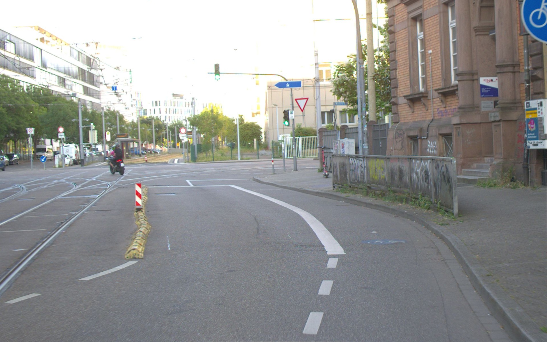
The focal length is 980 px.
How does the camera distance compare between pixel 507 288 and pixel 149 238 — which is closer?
pixel 507 288

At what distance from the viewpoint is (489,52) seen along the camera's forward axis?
81.1ft

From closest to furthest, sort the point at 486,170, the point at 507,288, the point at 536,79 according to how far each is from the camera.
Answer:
the point at 507,288 → the point at 536,79 → the point at 486,170

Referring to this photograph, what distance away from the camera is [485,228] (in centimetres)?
1565

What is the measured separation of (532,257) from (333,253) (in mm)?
3037

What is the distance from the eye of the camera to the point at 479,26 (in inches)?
976

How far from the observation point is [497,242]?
13.6 m

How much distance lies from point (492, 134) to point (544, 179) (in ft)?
12.8

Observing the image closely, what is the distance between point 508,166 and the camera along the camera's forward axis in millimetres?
22061

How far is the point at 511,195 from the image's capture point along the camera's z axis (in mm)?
20282

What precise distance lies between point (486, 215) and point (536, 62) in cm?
533

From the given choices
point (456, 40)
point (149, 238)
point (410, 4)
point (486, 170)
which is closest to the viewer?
point (149, 238)

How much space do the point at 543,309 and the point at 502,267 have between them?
277cm

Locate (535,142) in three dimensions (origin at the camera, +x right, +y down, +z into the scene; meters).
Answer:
(5.63, -0.52, 20.82)

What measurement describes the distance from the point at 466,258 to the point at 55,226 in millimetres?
10120

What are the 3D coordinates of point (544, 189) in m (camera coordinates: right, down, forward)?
(5.80, 0.47, 20.74)

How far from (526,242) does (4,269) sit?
23.0ft

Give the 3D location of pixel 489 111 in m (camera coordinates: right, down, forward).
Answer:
(5.52, -1.41, 24.74)

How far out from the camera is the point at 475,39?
24.8 meters

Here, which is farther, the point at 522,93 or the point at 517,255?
the point at 522,93

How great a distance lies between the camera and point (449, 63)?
1080 inches

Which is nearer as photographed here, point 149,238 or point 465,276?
point 465,276

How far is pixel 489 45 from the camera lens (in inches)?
972
